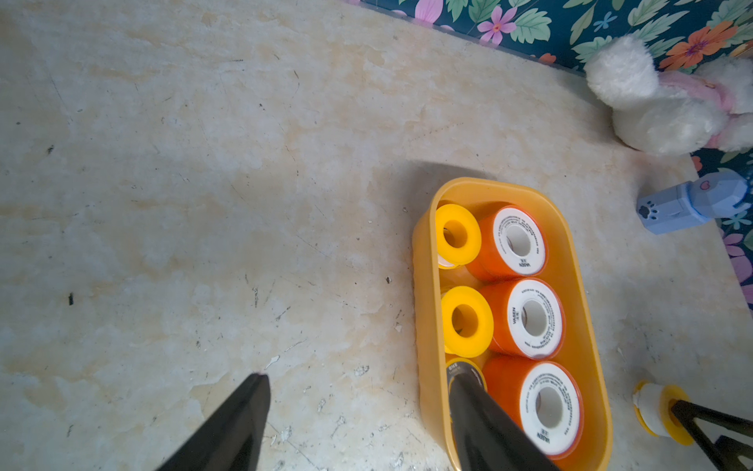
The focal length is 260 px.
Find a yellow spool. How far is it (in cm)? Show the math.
Position in the image: (459, 232)
Opposite edges: (456, 204), (460, 265)
Apparent span = √((460 - 456)² + (265 - 204)²) = 61 px
Real span ≈ 5.8 cm
Distance = focal length × real span / apparent span = 260 × 5.8 / 61 = 24.7 cm
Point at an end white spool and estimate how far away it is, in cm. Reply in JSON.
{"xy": [519, 239], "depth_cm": 28.0}
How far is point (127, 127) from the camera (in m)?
0.251
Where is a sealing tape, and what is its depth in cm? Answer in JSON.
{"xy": [532, 388], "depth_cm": 22.4}
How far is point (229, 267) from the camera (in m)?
0.240
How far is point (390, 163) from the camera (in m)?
0.317
